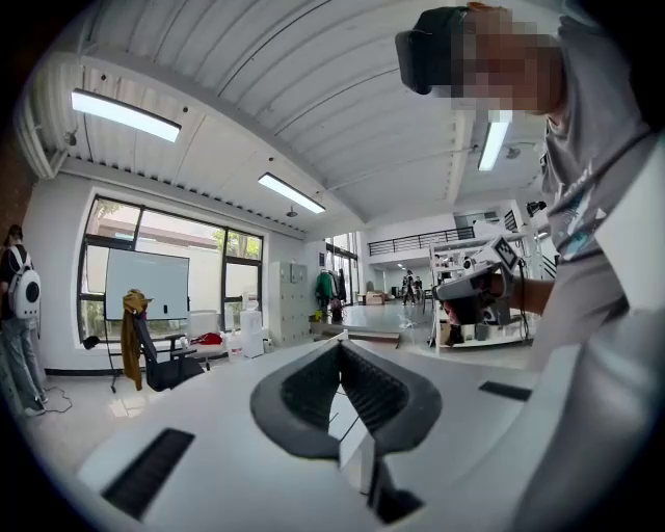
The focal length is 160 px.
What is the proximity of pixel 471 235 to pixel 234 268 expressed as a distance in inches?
288.45

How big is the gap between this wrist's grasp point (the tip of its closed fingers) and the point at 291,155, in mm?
2026

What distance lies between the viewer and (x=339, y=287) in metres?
4.799

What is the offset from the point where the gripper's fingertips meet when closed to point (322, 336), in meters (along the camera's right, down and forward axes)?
(-0.297, 1.678, 3.566)

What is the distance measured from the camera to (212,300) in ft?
8.173

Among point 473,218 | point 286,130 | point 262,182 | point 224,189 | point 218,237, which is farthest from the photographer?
point 473,218

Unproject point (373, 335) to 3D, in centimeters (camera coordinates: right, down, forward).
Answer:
(83.8, 148.5, 316.0)

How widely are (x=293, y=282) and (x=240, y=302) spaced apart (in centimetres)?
123.5

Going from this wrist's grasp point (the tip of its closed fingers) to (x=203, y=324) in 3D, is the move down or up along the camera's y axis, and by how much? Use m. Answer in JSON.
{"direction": "down", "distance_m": 0.767}

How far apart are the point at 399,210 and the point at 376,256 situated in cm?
216.2

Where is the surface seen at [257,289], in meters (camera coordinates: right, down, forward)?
(-1.766, 0.538, 3.371)

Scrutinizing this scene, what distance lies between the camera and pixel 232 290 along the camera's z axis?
2.884 m

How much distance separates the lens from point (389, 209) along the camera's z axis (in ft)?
10.762

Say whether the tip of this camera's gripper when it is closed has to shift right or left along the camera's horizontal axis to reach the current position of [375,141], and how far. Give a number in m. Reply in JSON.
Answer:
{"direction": "right", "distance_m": 0.473}

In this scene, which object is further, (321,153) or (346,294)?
(346,294)

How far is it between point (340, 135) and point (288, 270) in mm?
2638

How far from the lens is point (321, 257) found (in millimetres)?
5199

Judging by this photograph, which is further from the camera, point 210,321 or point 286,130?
point 210,321

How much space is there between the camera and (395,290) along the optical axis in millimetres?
5137

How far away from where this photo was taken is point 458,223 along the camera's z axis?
482.2 cm

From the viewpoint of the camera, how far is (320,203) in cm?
289.0

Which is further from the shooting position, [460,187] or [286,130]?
[460,187]

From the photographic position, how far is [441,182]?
2.228 meters

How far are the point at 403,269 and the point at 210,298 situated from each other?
5.402m

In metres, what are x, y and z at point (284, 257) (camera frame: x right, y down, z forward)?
(-1.257, -0.220, 3.833)

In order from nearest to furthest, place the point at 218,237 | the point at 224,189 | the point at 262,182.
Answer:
the point at 262,182 < the point at 224,189 < the point at 218,237

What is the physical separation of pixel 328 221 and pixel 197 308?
11.140 feet
